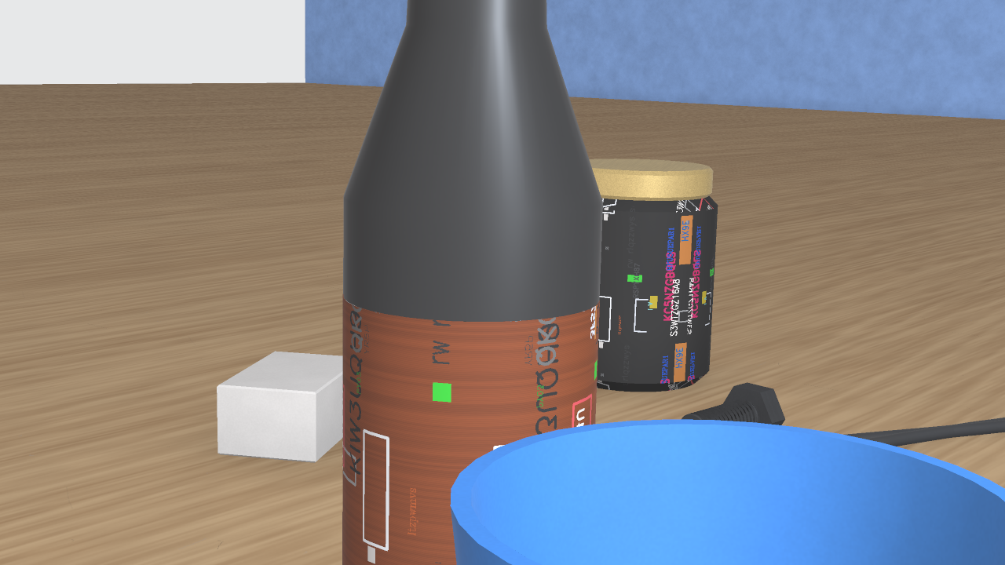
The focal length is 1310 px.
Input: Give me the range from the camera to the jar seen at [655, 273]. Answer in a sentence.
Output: In this image, the depth of the jar seen at [655, 273] is roughly 65.7 cm.
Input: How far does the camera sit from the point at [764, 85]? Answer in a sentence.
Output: The point at [764, 85] lies at roughly 435.9 cm from the camera.
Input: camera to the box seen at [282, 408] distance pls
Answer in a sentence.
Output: The box seen at [282, 408] has a depth from the camera of 54.5 cm.
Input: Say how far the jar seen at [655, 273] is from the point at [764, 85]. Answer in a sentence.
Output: The jar seen at [655, 273] and the point at [764, 85] are 384.2 cm apart.
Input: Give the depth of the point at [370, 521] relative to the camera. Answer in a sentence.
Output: The estimated depth of the point at [370, 521] from the camera is 29.6 cm.
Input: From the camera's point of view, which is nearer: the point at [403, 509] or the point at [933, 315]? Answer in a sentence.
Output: Of the point at [933, 315] and the point at [403, 509], the one nearer the lens is the point at [403, 509].
